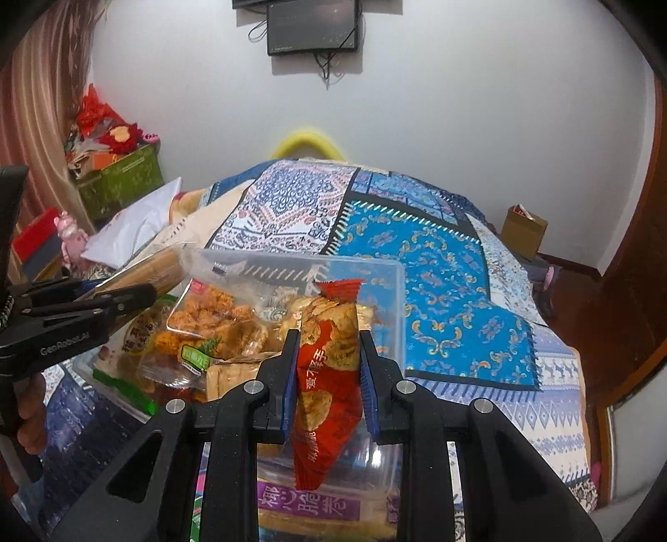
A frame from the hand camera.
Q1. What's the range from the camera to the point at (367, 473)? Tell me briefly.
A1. That's 14 cm.

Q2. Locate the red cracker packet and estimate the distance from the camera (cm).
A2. (329, 375), 10 cm

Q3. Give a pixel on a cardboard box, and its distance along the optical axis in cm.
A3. (523, 229), 86 cm

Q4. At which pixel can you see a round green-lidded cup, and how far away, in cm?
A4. No round green-lidded cup in view, so I can't say.

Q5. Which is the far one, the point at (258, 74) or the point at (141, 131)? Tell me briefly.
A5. The more distant is the point at (141, 131).

